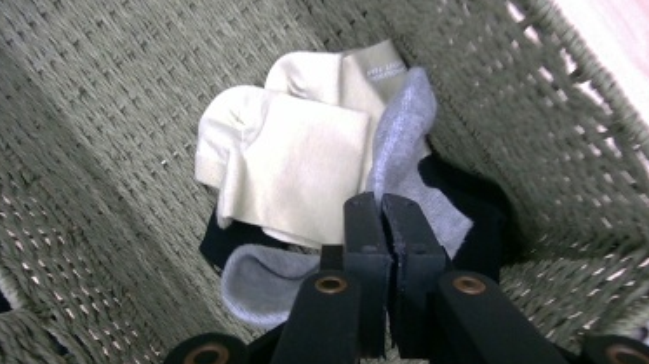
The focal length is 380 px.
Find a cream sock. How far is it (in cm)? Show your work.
Location: (282, 145)
Endpoints: (264, 227), (292, 98)
Apparent size = √((292 - 264)² + (227 - 98)²) = 132 px
Physical size ≈ 7.7 cm
Distance = focal length · physical size / apparent size = 380 · 7.7 / 132 = 22.2 cm
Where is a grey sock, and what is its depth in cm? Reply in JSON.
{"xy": [409, 115], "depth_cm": 14.5}
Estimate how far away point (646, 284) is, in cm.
14.4
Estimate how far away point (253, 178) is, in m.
0.217
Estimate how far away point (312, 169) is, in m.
0.216
